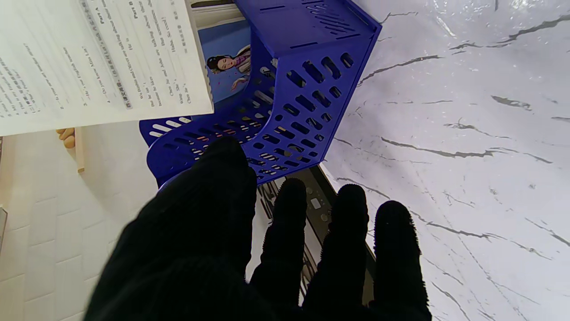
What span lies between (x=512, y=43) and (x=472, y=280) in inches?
8.92

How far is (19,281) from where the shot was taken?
1.604ft

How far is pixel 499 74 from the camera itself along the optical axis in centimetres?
17.9

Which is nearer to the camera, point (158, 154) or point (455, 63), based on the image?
point (455, 63)

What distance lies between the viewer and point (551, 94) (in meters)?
0.157

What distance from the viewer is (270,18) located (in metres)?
0.268

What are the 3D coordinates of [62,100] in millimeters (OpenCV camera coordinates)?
(-207, -66, 234)

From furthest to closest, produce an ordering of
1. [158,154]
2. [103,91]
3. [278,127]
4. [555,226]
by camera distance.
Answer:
[158,154], [278,127], [103,91], [555,226]

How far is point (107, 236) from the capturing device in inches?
21.50

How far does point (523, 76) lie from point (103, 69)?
0.336 m

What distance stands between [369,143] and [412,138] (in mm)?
72

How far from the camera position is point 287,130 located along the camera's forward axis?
1.140ft

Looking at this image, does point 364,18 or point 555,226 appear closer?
point 555,226

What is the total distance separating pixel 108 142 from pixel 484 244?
838 mm

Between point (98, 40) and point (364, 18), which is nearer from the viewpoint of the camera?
point (98, 40)

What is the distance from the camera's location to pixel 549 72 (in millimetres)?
154

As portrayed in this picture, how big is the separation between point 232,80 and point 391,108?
22.1 cm

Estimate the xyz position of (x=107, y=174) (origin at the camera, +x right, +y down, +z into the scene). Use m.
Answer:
(-0.441, 0.017, 0.636)

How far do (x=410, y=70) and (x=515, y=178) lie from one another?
0.132 metres

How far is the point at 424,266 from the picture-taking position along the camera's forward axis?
1.016 feet

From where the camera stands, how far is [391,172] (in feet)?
1.032

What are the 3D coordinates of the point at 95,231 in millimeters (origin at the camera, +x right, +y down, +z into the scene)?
(-411, 144, 552)

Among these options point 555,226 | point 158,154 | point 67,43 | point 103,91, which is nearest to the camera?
point 555,226
